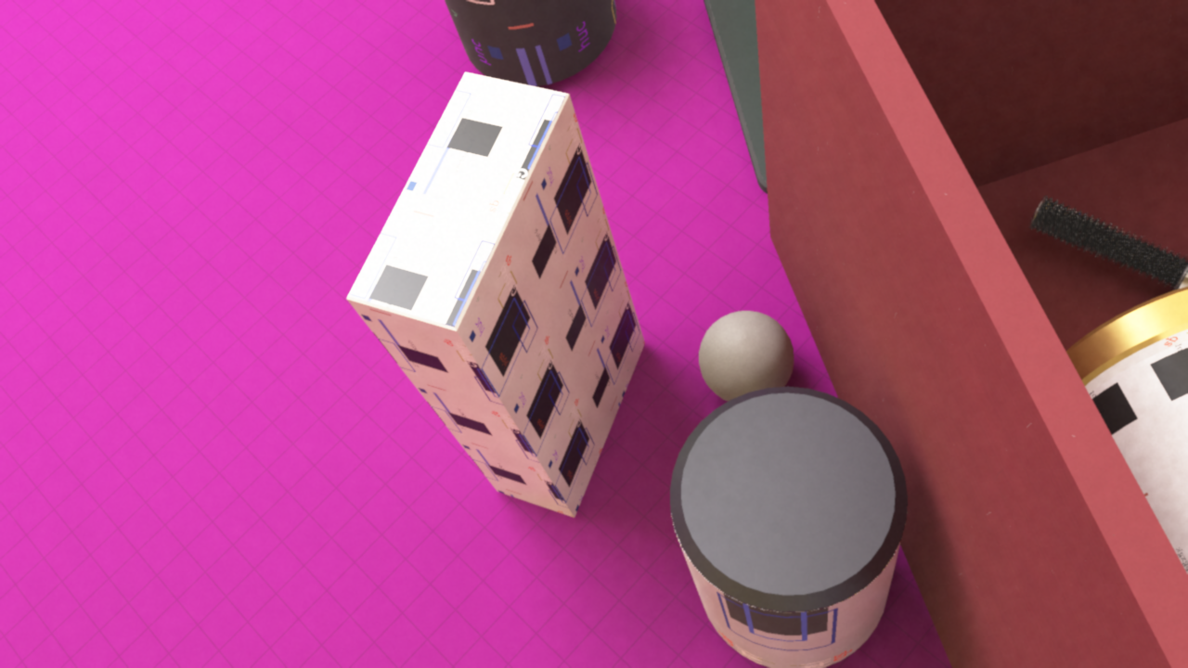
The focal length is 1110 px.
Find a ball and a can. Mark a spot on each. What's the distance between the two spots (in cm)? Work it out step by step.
Ball: pixel (745, 354), depth ~ 45.0 cm
Can: pixel (790, 523), depth ~ 34.3 cm
Offset across the image ~ 5.0 cm
Depth offset = 45.0 - 34.3 = 10.7 cm
Straight-line distance = sqrt(offset across the image**2 + depth offset**2) = sqrt(5.0**2 + 10.7**2) = 11.8 cm
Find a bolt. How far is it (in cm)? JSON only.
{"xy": [1109, 242], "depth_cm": 45.7}
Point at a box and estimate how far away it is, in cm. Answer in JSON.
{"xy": [508, 291], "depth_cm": 34.2}
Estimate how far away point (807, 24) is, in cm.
31.9
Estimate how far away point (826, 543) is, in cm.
33.9
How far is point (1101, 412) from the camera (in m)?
0.385
